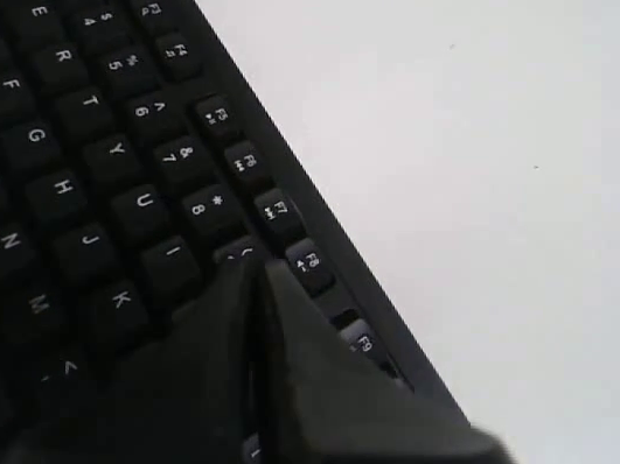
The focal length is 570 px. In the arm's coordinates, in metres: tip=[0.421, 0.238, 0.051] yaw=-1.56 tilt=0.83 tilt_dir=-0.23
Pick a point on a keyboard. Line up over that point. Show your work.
Keyboard: pixel (78, 153)
Spot straight below the gripper: (206, 358)
Offset right in the image ≈ -0.042 m
Offset up in the image ≈ 0.058 m
Image right, in the arm's axes = (cos(yaw), sin(yaw)) = (cos(-1.56), sin(-1.56)) = (0.011, -1.000)
Image up, in the arm's axes = (-sin(yaw), cos(yaw)) = (1.000, 0.011)
Move = offset right * image right + offset up * image up = -0.042 * (0.011, -1.000) + 0.058 * (1.000, 0.011) = (0.058, 0.043) m
New position = tip + move = (0.421, 0.238) + (0.058, 0.043) = (0.479, 0.281) m
Length of the move = sqrt(0.058^2 + 0.043^2) = 0.072 m
Already lined up (within 0.02 m)? 0.072 >= 0.02, so no
